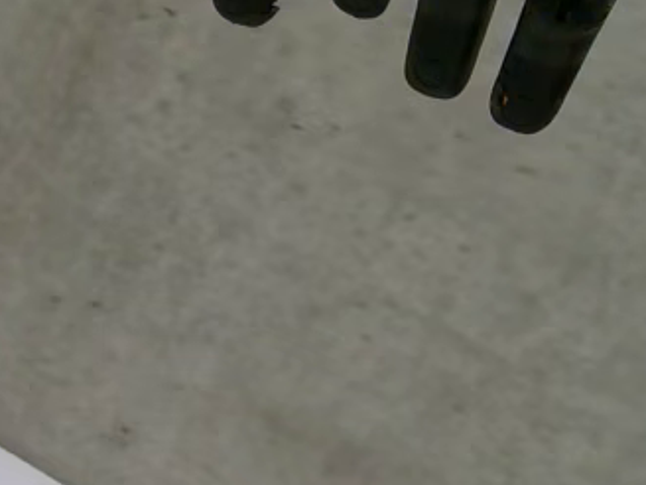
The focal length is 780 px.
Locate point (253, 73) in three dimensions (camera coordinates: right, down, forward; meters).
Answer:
(-0.061, -0.143, 0.667)

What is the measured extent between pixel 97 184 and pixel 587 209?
41.3 centimetres

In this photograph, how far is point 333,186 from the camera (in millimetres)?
669

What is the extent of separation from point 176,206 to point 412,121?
21.2 cm

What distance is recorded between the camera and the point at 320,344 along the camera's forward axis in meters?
0.678

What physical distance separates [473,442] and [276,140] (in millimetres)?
307

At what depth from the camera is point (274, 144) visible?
0.670 metres

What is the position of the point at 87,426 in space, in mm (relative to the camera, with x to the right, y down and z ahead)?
(-218, 171, 692)

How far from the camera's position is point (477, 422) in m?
0.675

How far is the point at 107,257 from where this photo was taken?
2.239 ft

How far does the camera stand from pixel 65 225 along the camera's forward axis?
2.239 ft

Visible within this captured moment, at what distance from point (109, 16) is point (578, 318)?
0.471 m

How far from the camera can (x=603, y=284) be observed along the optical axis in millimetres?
664

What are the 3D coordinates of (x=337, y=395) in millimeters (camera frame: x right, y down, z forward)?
(12, 133, 680)

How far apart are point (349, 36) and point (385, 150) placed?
9.9cm

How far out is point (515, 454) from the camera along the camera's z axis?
676 mm

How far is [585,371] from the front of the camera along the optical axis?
669 mm

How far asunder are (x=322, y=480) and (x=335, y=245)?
0.683 ft
